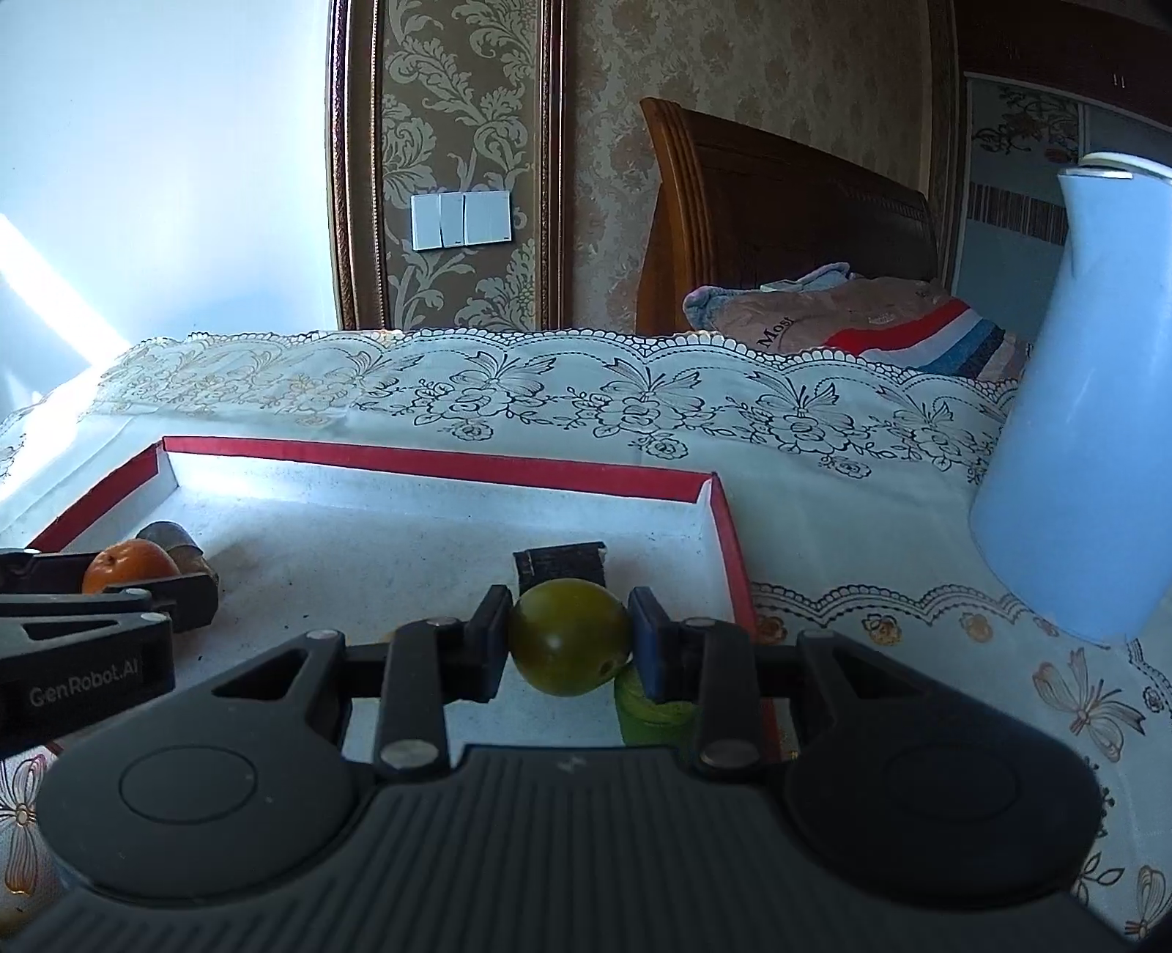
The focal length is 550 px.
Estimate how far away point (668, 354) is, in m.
0.46
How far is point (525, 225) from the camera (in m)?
0.87
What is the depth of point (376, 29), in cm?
56.8
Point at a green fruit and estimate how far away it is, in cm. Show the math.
Position in the image: (568, 627)
Edges: (570, 578), (570, 696)
Span in the image = 696 - 578 = 118 px
Real span: about 2.8 cm
Distance from the camera = focal length * real span / span in the image = 550 * 2.8 / 118 = 13.1 cm
